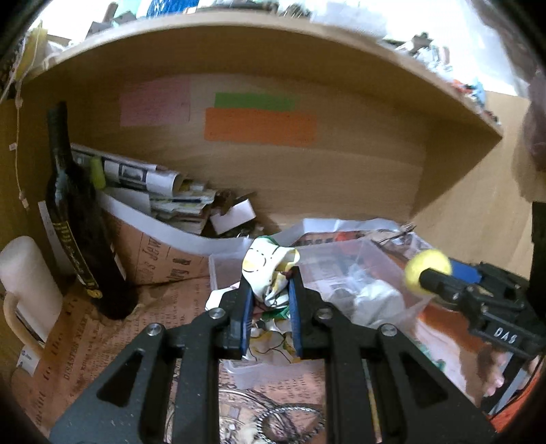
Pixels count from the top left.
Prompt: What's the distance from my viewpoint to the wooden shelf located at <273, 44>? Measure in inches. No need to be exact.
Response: 6

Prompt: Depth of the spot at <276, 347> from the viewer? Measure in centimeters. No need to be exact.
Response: 12

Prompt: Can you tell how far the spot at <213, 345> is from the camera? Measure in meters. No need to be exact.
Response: 0.06

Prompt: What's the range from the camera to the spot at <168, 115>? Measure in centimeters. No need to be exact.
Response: 31

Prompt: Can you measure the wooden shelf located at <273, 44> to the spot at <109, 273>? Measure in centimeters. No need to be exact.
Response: 33

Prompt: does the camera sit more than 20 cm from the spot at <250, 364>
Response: No.

